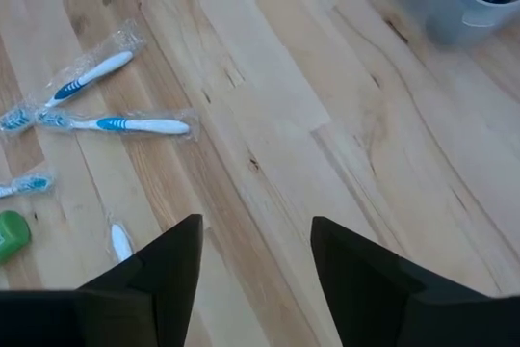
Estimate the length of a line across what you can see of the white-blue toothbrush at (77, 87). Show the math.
Physical span ≈ 15.8 cm
Endpoints: (0, 129), (131, 59)
Span in the image = √((131 − 0)² + (129 − 59)²) = 149 px
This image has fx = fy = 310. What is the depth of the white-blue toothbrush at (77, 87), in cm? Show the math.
Distance from the camera = focal length × physical span / span in the image = 310 × 15.8 / 149 = 32.9 cm
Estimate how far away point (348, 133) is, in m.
0.251
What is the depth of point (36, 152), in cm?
32.9
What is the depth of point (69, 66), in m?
0.334
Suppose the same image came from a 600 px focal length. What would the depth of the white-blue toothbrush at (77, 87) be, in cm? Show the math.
Distance from the camera = focal length × physical span / span in the image = 600 × 15.8 / 149 = 63.6 cm
